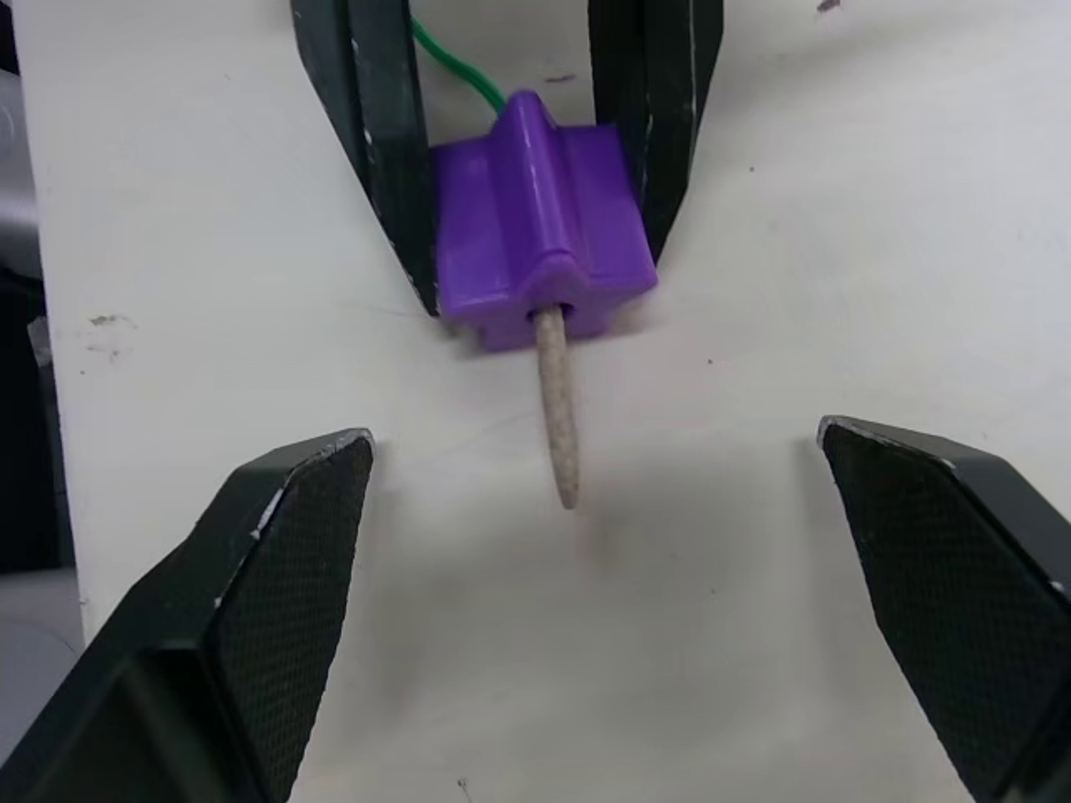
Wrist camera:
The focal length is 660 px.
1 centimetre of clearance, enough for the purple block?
No
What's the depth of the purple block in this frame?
~9.1 centimetres
